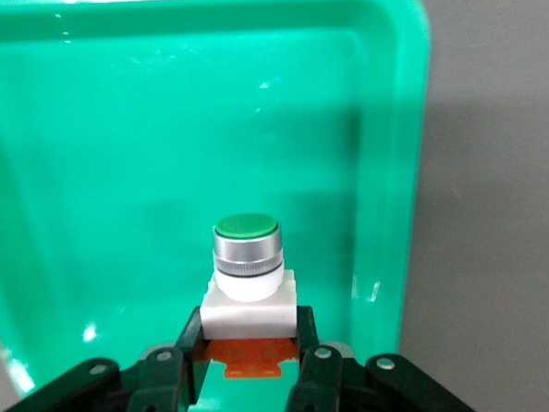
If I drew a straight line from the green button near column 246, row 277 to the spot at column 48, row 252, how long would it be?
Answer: 7.0 inches
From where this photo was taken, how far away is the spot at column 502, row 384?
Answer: 10.9 inches
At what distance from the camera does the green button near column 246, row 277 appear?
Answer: 5.5 inches
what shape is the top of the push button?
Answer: it's round and fairly flat, like a disc.
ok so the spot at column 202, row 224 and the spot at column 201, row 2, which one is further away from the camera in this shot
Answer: The spot at column 202, row 224
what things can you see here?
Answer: push button, tray, gripper, grey surface
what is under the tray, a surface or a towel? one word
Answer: surface
